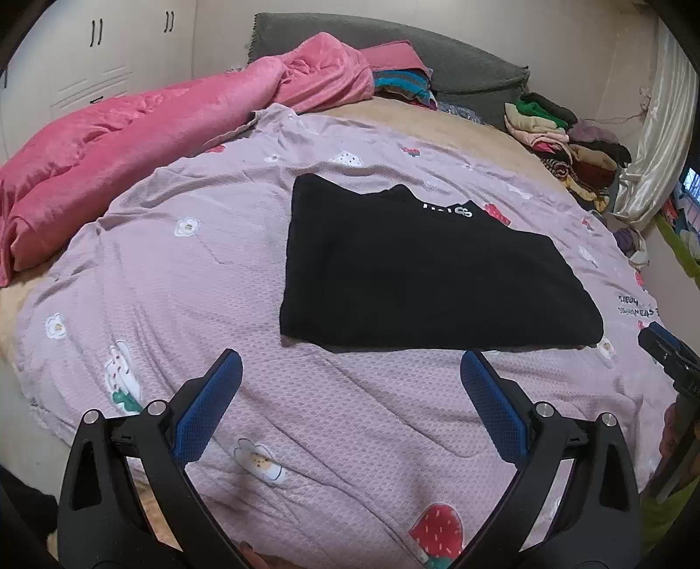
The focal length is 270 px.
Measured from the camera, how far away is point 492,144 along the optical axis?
1.061 metres

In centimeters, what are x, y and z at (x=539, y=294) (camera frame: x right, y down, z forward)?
(23.9, 2.0, 27.8)

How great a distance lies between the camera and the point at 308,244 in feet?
0.866

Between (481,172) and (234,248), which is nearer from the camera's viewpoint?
(234,248)

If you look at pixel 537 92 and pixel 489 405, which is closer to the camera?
pixel 489 405

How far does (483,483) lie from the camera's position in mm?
144

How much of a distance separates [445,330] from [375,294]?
0.236 ft

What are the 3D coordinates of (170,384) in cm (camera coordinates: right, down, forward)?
(-12.4, 7.3, 14.6)

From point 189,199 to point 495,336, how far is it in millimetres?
420

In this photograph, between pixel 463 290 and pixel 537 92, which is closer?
pixel 463 290

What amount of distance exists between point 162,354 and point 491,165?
32.90 inches

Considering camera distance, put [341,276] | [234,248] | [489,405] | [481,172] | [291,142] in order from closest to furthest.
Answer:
1. [489,405]
2. [341,276]
3. [234,248]
4. [291,142]
5. [481,172]

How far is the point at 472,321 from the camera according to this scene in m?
0.238

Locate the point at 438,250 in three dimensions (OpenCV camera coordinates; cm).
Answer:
(10.3, -3.3, 30.1)

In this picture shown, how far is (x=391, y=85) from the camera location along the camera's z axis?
131.5 cm

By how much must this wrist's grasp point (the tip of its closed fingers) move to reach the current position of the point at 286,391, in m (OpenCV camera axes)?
(-0.044, 0.044, 0.043)

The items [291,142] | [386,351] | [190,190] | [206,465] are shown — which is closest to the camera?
[206,465]

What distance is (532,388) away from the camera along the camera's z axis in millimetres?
199

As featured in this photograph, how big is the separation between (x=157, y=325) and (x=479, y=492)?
290 millimetres

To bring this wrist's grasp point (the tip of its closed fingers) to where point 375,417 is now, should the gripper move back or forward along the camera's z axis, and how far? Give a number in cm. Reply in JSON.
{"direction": "forward", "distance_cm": 4.3}

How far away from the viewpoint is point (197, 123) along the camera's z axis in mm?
413

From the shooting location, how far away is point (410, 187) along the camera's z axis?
0.428m

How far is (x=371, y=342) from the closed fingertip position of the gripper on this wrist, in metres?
0.084

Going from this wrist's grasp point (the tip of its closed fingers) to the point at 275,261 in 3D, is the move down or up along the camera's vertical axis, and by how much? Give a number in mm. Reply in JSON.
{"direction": "up", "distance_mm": 53}

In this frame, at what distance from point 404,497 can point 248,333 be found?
0.170 meters

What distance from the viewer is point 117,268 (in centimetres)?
22.2

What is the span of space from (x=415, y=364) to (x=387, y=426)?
0.190 feet
